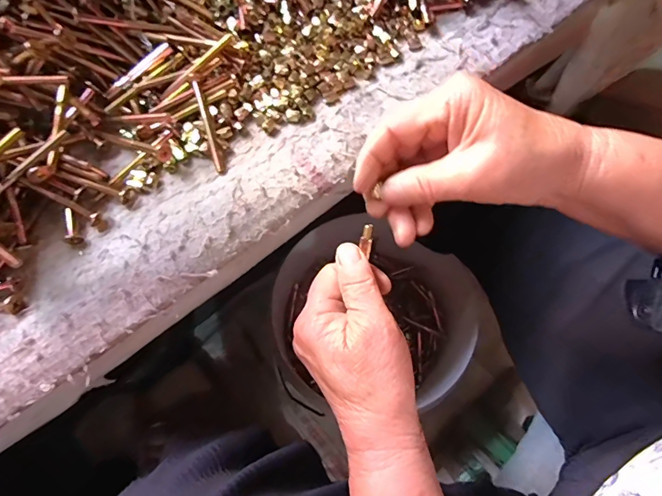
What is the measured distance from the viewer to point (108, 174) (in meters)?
0.275

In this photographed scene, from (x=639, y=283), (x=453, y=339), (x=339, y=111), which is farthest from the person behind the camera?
(x=453, y=339)

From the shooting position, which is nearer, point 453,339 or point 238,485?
point 238,485

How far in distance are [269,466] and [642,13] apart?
22.21 inches

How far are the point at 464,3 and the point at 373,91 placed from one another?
0.117 metres

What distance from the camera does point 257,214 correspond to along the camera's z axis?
263 mm

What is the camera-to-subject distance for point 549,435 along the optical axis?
39.7 centimetres

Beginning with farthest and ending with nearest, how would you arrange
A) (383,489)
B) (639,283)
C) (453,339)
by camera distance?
(453,339) > (639,283) > (383,489)

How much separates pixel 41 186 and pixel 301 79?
0.616ft

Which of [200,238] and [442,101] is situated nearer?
[442,101]

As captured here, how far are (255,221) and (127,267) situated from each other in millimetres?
83

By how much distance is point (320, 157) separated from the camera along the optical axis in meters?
0.279

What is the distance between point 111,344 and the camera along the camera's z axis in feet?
0.789

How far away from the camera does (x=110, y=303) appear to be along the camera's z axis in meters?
0.242

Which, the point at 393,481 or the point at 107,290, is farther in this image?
the point at 107,290

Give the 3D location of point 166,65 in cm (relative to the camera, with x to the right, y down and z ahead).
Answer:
(-12.0, -13.3, 29.1)

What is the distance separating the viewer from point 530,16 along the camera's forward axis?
0.327 meters

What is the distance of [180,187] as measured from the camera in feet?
0.893

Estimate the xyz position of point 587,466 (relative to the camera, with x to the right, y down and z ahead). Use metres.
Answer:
(0.199, 0.170, 0.310)

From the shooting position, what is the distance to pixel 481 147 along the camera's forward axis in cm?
20.0

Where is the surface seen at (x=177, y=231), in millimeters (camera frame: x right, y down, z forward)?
(-98, -11, 255)

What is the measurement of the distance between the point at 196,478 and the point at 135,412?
0.481 metres

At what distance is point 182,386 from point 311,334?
50.2 cm
